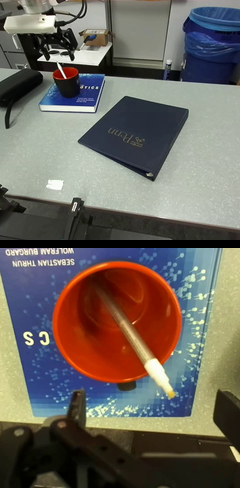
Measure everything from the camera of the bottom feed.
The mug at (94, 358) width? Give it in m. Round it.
about 0.09 metres
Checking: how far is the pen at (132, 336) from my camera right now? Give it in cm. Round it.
about 19 centimetres
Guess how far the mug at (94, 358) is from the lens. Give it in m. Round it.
about 0.21 metres
